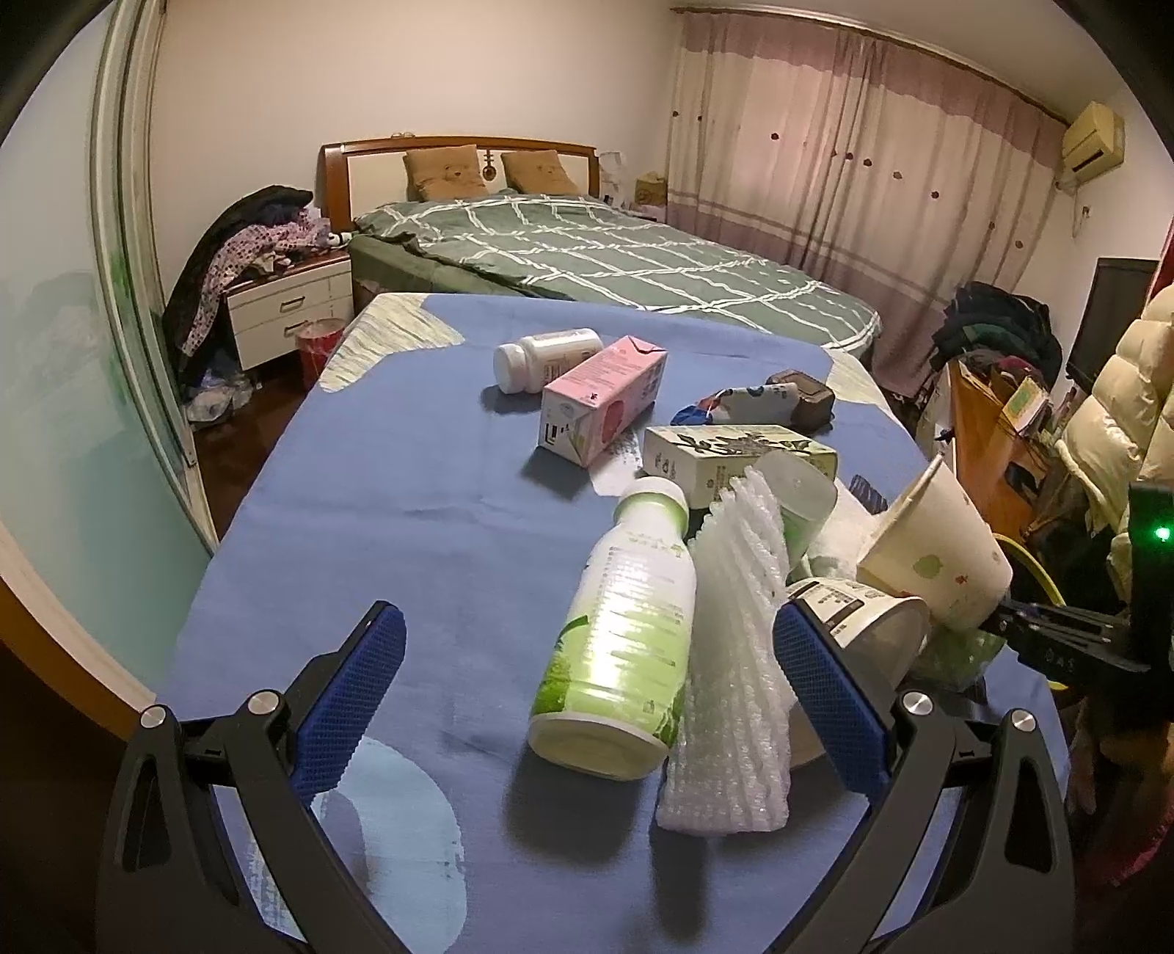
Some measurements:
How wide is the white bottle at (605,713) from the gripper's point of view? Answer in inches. 1.8 inches
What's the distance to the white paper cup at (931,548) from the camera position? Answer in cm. 17.1 centimetres
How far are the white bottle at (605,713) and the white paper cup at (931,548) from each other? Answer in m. 0.173 metres
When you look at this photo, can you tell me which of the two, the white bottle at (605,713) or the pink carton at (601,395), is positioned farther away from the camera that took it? The pink carton
